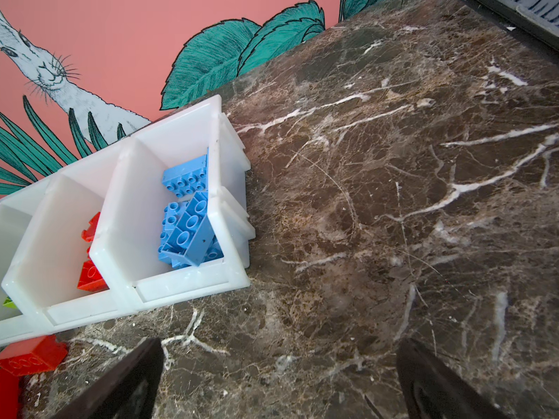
Query: Depth-wise, the spot at pixel (491, 207) or the spot at pixel (180, 347): which comes first? Answer in a sentence.
Result: The spot at pixel (491, 207) is nearer.
Query: Depth reading at the spot at pixel (303, 243)? Tell me briefly.
Result: Maybe 22.6 centimeters.
Query: How far into the scene is the spot at pixel (148, 213), counting from the camera? Tell me briefly.
Result: Approximately 25.6 centimeters.
Query: How far from the camera would you say the spot at pixel (501, 151) is? Tell me briefly.
Result: 20.2 centimeters or so.
Query: Where along the depth axis is the spot at pixel (219, 24), counting from the camera? Tell me briefly.
Result: Around 38.9 centimeters.
Query: What's the distance from my viewpoint to the spot at pixel (251, 57)? Tell me briefly.
Result: Maybe 43.5 centimeters.
